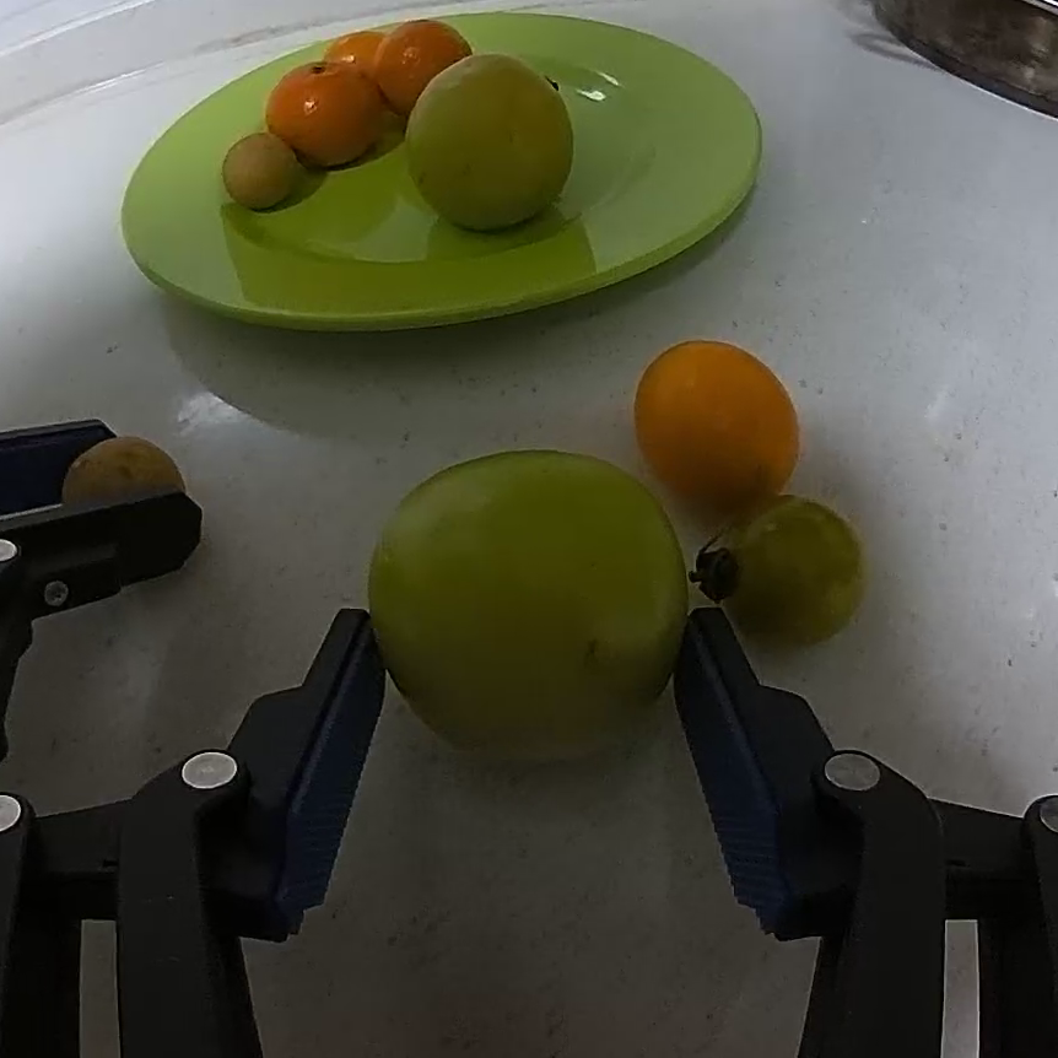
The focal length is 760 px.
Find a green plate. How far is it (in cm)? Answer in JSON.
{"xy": [664, 134], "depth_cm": 24.4}
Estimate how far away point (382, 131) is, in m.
0.253
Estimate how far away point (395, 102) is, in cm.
25.5
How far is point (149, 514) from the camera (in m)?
0.134
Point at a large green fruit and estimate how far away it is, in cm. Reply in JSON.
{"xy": [528, 583], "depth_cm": 9.7}
